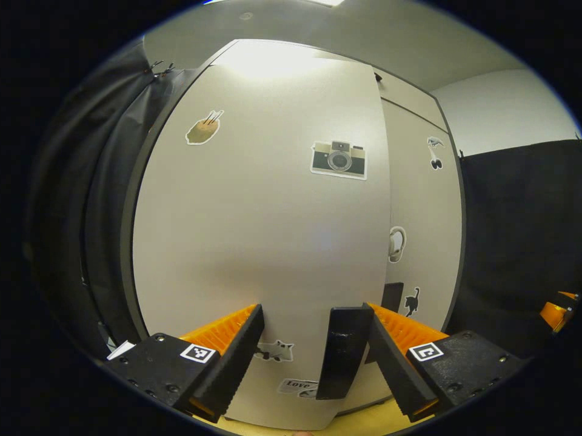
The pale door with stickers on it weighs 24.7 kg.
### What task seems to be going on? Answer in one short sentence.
The gripper seems to be reaching for a dark handle to open or close a cabinet door.

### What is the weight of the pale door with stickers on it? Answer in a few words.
24.7 kg

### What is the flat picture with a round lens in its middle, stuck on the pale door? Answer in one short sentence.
It is a sticker of a camera.

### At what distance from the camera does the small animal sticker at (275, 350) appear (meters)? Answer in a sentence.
The camera depth at the small animal sticker at (275, 350) is 0.132 metres.

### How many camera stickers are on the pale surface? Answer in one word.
One

